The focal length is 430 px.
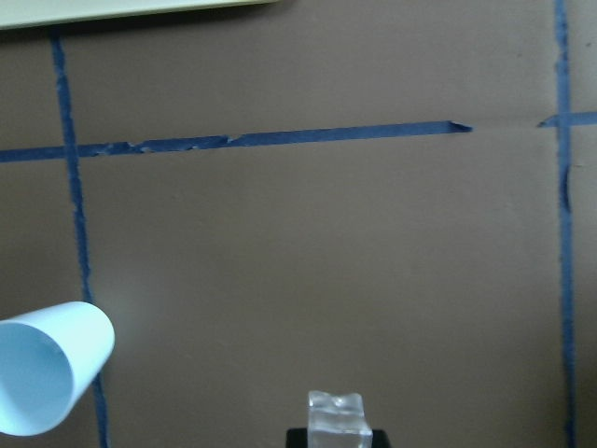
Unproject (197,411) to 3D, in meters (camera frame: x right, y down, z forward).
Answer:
(-0.087, 0.160, 0.365)

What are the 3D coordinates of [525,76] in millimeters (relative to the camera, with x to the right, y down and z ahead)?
(178, -116, 339)

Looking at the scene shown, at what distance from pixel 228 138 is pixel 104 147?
0.324 feet

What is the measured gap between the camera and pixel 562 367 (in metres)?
0.361

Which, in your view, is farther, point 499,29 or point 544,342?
point 544,342

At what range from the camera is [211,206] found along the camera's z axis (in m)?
0.349

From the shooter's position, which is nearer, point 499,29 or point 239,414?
point 499,29

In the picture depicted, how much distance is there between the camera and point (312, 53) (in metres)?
0.338

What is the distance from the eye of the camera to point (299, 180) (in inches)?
13.66

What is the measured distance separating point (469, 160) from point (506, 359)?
170mm

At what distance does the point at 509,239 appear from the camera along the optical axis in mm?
351

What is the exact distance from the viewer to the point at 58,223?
0.350m

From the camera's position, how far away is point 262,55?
1.109ft

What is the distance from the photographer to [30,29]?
33.6cm

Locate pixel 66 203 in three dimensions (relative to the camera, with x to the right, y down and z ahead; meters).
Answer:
(-0.189, -0.016, 0.349)

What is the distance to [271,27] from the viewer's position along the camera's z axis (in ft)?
1.103

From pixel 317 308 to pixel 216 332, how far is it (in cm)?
8.6

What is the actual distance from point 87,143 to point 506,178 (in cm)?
33.7

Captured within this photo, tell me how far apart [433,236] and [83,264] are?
0.287 meters

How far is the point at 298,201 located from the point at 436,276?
0.129 m
